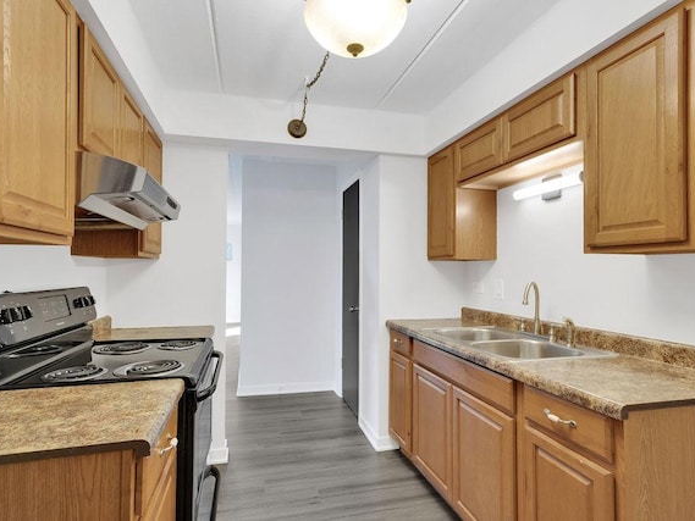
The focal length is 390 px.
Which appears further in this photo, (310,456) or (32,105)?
(310,456)

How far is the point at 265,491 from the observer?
2248mm

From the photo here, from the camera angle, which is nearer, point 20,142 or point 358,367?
point 20,142

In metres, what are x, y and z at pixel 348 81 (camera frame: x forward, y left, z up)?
(2.42, 0.00, 1.12)

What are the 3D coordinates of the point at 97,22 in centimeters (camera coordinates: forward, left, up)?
(138, 91, 86)

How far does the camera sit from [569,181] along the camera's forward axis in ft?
6.69

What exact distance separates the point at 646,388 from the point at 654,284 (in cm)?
64

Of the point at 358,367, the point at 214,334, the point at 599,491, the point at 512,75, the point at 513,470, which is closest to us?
the point at 599,491

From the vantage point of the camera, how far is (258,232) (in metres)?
3.97

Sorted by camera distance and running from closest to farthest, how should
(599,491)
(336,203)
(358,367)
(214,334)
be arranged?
(599,491) < (214,334) < (358,367) < (336,203)

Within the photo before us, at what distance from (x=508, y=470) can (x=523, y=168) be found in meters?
1.54

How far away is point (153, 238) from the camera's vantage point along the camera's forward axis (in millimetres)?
2301

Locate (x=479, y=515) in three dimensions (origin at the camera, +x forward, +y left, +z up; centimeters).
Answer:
(176, -59, -114)

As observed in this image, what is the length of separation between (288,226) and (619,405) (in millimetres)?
3333

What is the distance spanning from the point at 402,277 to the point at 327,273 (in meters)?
1.36

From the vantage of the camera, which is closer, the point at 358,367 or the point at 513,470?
the point at 513,470

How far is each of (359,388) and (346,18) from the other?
9.00 ft

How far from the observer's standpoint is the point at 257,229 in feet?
13.0

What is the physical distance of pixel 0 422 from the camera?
0.92 m

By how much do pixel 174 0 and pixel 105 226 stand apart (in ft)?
3.51

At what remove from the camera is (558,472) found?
1334 mm

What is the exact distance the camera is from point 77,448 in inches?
31.9

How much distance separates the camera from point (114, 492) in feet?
2.77
